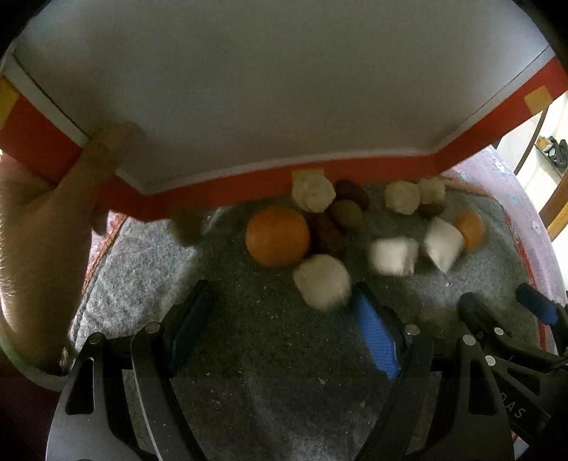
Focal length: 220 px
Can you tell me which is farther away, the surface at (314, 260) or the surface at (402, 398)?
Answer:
The surface at (314, 260)
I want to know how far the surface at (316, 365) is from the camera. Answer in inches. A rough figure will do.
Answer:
4 inches
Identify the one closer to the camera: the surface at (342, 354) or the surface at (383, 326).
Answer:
The surface at (383, 326)
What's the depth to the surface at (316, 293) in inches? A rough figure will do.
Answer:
4 inches
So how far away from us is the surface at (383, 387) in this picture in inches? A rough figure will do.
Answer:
3 inches
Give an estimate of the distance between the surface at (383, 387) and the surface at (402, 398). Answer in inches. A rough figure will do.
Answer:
2 inches
